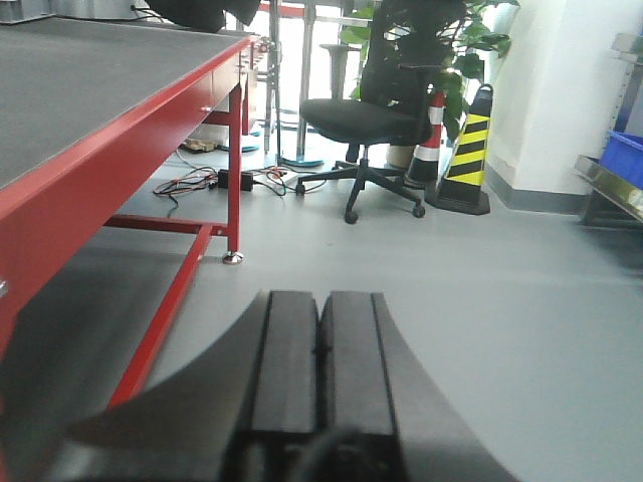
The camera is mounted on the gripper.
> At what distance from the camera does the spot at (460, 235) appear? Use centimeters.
About 223 centimeters.
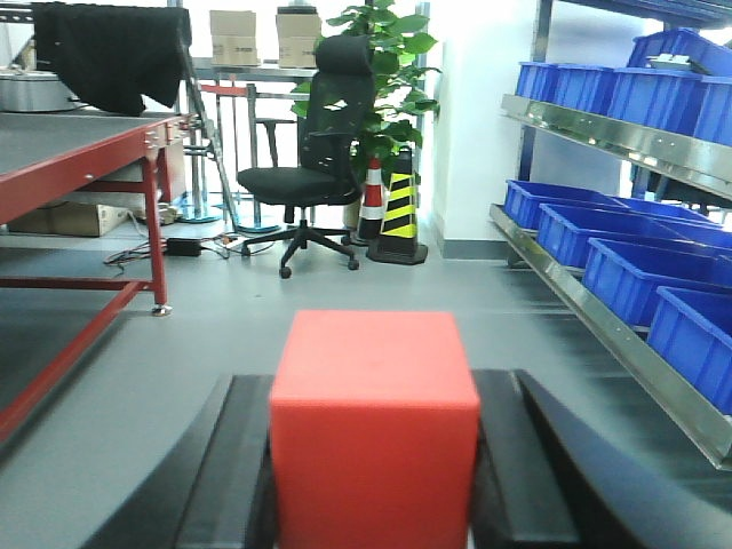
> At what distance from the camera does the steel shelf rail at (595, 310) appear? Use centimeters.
About 170 centimeters.
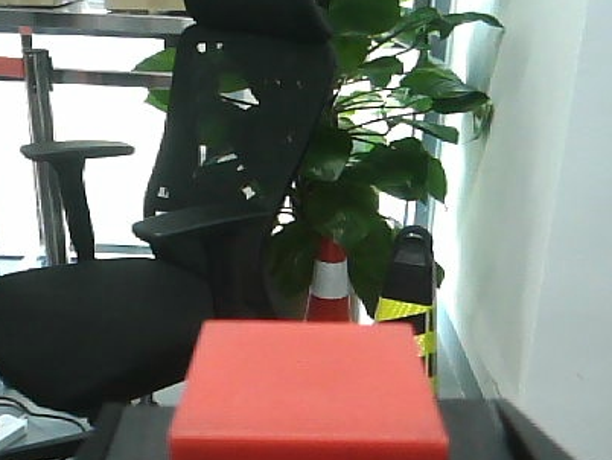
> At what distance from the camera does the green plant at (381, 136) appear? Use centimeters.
About 188 centimeters.
